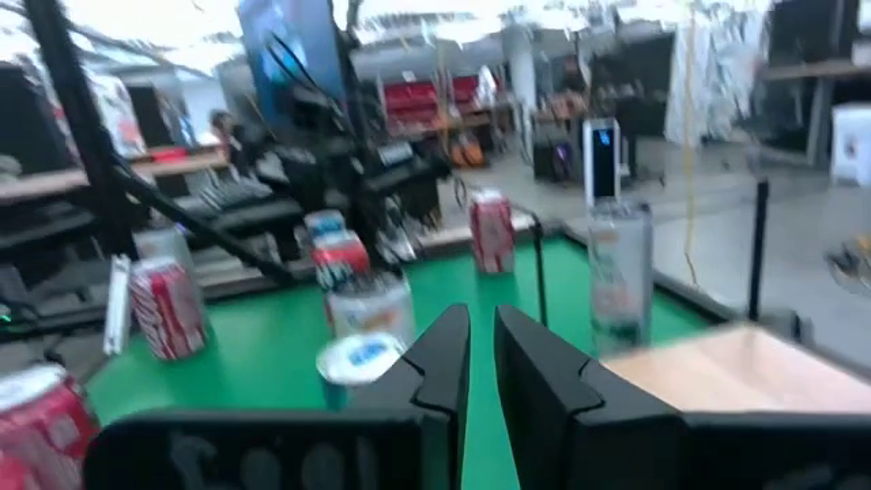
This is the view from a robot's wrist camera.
Operator: In the camera image, which way should you not move to go from the red can @ column 170, row 317 toward the white can @ column 370, row 304, right or left?
Robot: left
Operator: Rotate this picture by 180°. Which side is the red can @ column 170, row 317 on relative to the white can @ column 370, row 304, left or right?
Robot: right
Operator: Suppose the white can @ column 370, row 304 and the red can @ column 170, row 317 were aligned directly in front of the lens, one behind the other. Which would be hidden, the white can @ column 370, row 304 or the red can @ column 170, row 317?
Robot: the red can
Operator: Suppose the white can @ column 370, row 304 and the red can @ column 170, row 317 were shifted, keeping their distances from the camera, so it looked straight through both. Which would be at the back, the red can @ column 170, row 317 or the white can @ column 370, row 304?
Robot: the red can
